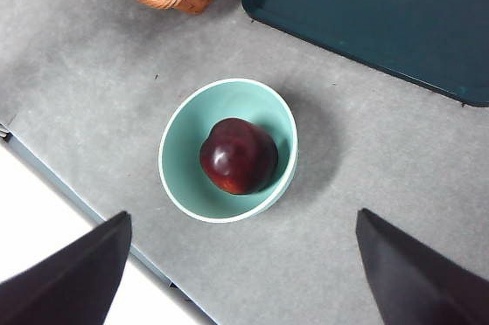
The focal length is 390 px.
width of the round dark maroon plum at x=237, y=156? Report lengths in centimeters.
6.2 centimetres

What is the Euclidean distance between the teal ceramic bowl at x=186, y=183 and the round dark maroon plum at x=237, y=156? Report lengths in centimeters.
6.1 centimetres

